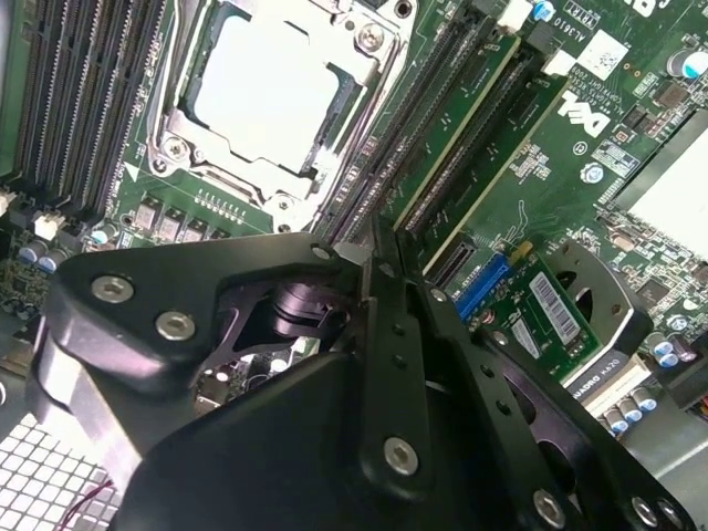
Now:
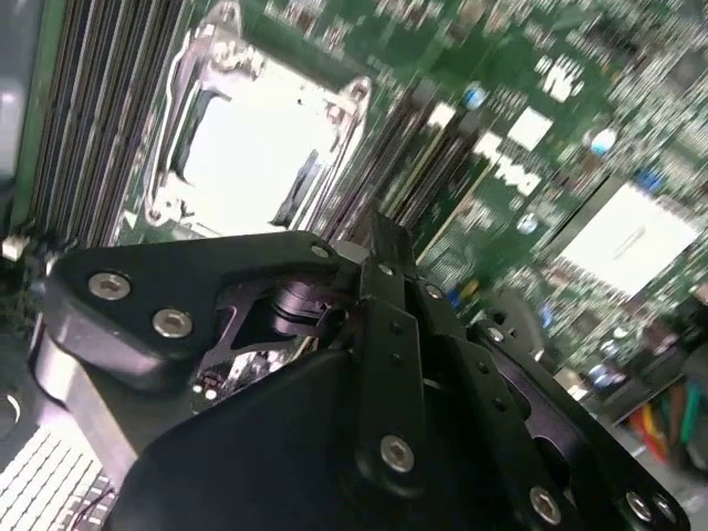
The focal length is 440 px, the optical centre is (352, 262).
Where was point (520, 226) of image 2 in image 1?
[583, 175]
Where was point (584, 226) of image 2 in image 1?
[660, 175]
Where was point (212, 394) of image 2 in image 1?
[224, 377]
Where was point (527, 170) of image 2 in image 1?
[595, 108]
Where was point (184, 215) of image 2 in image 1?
[194, 164]
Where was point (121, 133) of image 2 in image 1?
[120, 63]
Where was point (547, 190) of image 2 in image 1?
[617, 132]
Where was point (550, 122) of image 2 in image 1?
[626, 47]
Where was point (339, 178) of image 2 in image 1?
[374, 118]
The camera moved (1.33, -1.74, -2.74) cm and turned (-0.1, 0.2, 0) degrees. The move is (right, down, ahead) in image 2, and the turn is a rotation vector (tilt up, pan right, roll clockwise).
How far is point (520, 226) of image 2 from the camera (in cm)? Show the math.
Match in image 1: (583, 175)
Lens distortion: small
Without the rotation = (583, 175) rotated by (0.1, -0.2, 0) degrees = (581, 174)
Parallax in x = 581 - 520 = 61 px
Pixels from centre = 581 - 352 = 229 px
Depth = (focal length × move right - pixels from centre × move ahead) / parallax = (440 × 1.33 - 229 × (-2.74)) / 61 = (585.2 - (-627.46)) / 61 = 1212.66 / 61 = 19.9 cm
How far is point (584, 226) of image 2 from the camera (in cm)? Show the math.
Match in image 1: (660, 175)
Lens distortion: small
Without the rotation = (660, 175) rotated by (0.1, -0.2, 0) degrees = (658, 174)
Parallax in x = 658 - 584 = 74 px
Pixels from centre = 658 - 352 = 306 px
Depth = (focal length × move right - pixels from centre × move ahead) / parallax = (440 × 1.33 - 306 × (-2.74)) / 74 = (585.2 - (-838.44)) / 74 = 1423.64 / 74 = 19.2 cm
